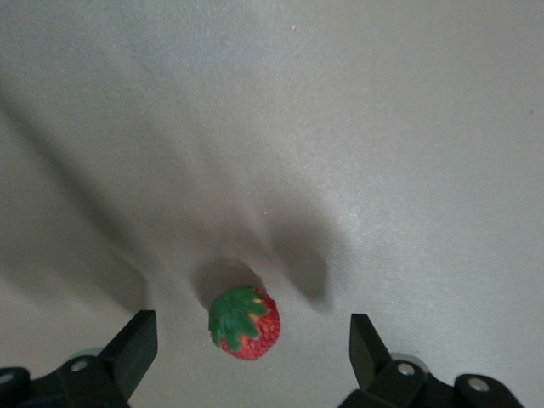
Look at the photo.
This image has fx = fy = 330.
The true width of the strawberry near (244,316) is 3 centimetres.
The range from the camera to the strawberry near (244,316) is 14 centimetres.
